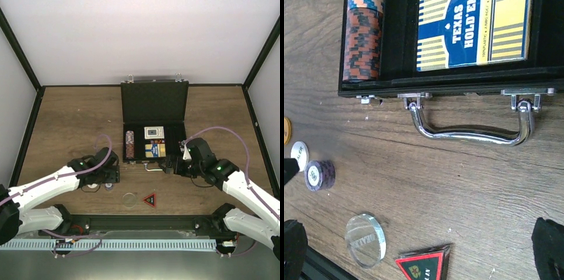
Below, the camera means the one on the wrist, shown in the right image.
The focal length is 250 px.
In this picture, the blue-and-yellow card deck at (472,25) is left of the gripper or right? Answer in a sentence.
The blue-and-yellow card deck at (472,25) is positioned to the gripper's right.
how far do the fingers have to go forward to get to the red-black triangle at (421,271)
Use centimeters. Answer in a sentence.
In the pointing direction, the distance still to close between the jaws and the red-black triangle at (421,271) is 8.9 cm.
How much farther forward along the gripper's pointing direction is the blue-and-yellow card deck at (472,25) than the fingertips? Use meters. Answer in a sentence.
In the gripper's forward direction, the gap from the tips to the blue-and-yellow card deck at (472,25) measures 0.132 m.
